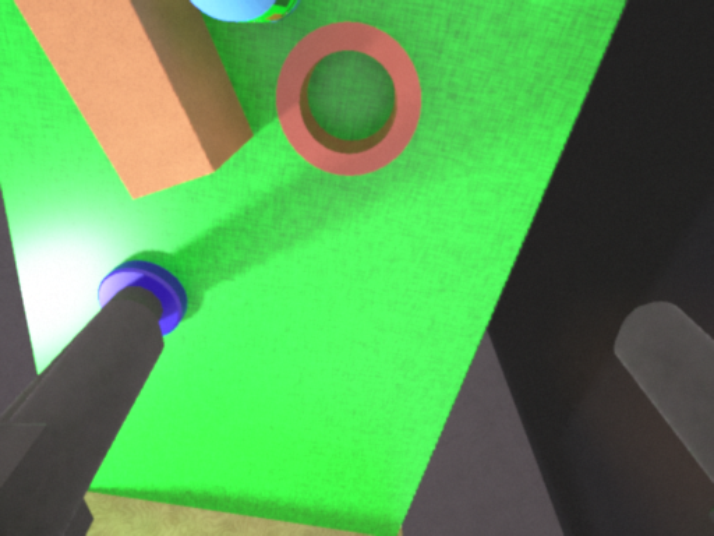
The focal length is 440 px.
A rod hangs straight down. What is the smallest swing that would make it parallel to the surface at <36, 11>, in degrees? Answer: 90°
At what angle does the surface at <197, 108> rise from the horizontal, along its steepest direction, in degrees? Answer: 90°
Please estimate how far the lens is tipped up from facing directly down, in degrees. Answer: 29°
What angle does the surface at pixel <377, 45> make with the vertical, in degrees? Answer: 90°
